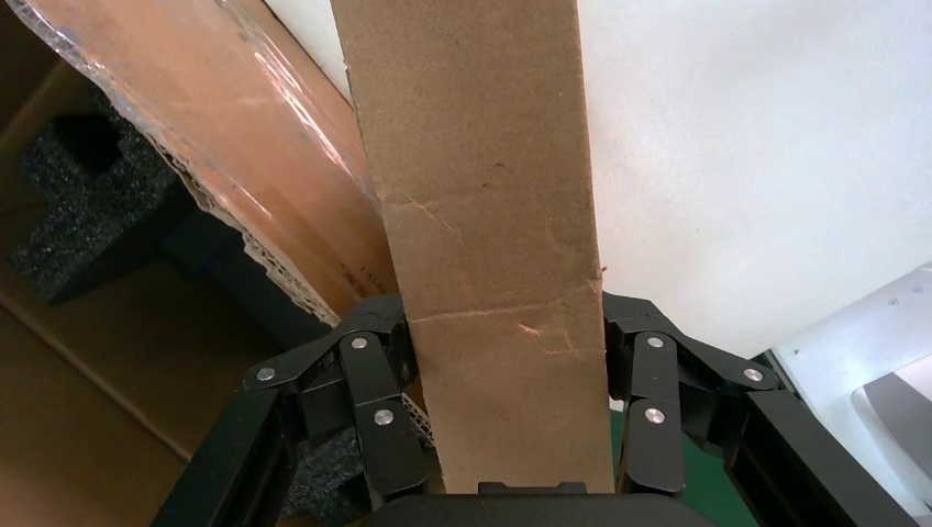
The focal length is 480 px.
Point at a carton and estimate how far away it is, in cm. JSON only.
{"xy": [483, 166], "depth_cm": 11.7}
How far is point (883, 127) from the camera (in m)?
0.354
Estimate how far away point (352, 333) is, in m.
0.126
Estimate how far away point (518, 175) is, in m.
0.116
